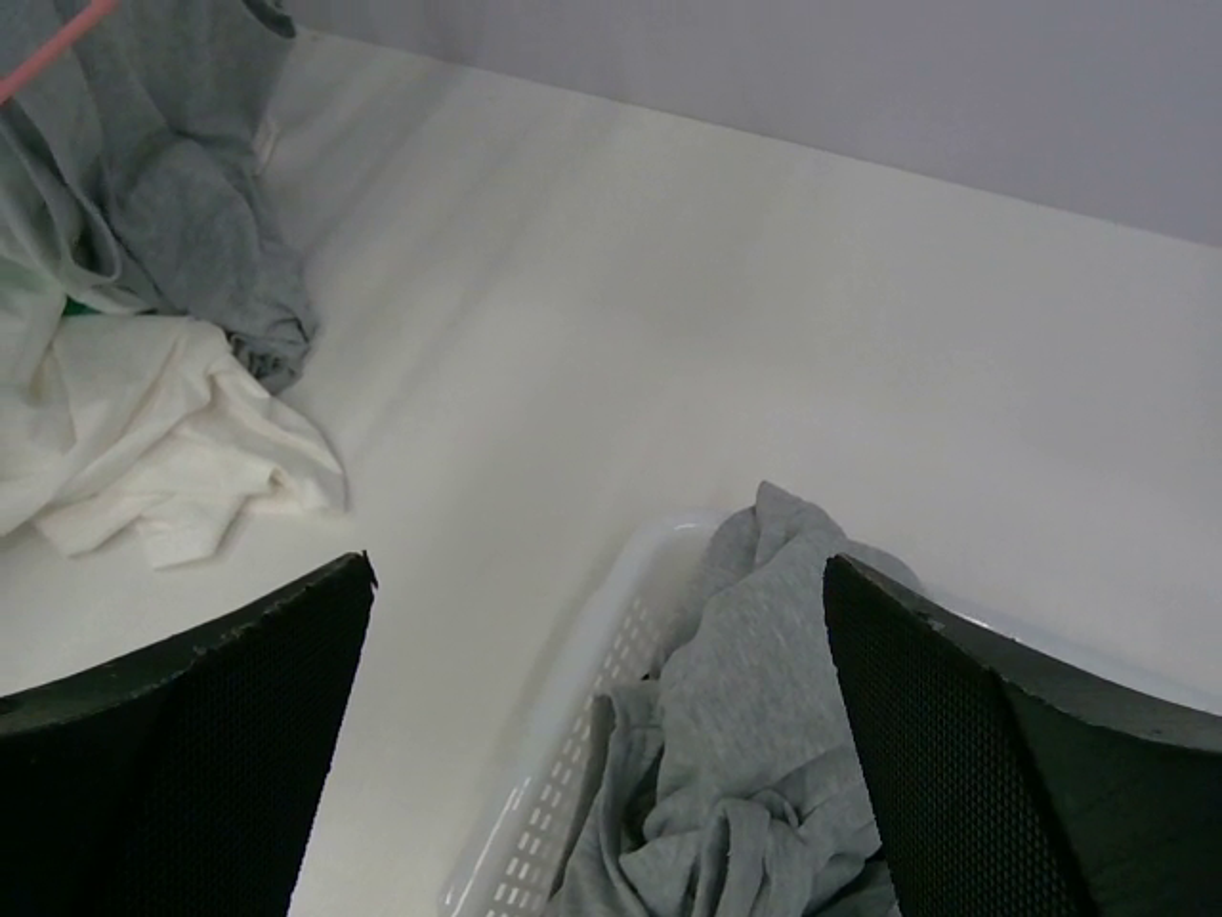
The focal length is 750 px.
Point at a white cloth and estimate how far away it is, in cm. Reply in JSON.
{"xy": [138, 425], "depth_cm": 48.2}
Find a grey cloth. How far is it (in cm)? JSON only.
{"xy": [134, 201], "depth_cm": 52.7}
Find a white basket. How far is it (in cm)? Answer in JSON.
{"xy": [503, 877], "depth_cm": 29.6}
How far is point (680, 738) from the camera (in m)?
0.28
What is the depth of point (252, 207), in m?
0.59
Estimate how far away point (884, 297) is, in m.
0.56
